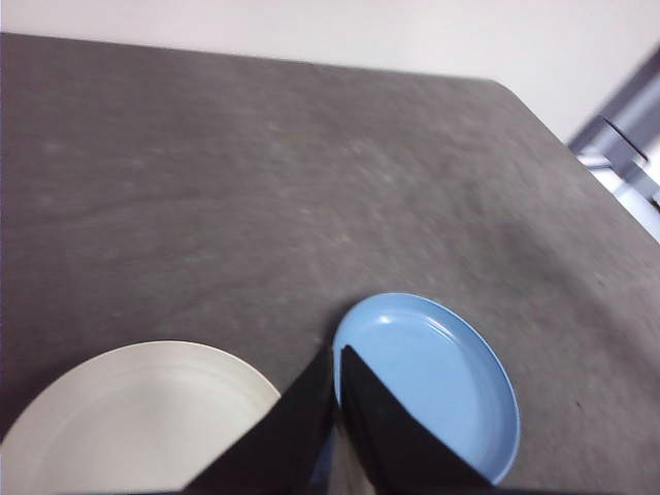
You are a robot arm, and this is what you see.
How far is it from the fingertips to the blue plate at (433, 376)? approximately 15.0 inches
Before approaching the white plate at (134, 418), how far must I move horizontally and vertically to be lined up? 6.0 inches left; 6.7 inches down
How much does the wrist need to advance for the fingertips to be even with the white plate at (134, 418)? approximately 7.1 inches
